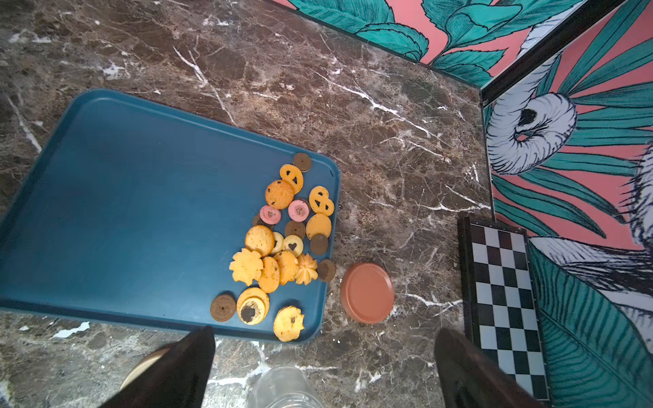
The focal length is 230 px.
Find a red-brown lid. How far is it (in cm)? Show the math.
Pixel: (368, 293)
Edges: (339, 293), (394, 293)
Span in pixels = 394 - 339 = 55 px
Physical span ~ 8.6 cm
Depth = focal length * physical span / span in pixels = 230 * 8.6 / 55 = 36.0 cm
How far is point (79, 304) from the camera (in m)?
0.26
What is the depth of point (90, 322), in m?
0.26
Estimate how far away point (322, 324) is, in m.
0.33
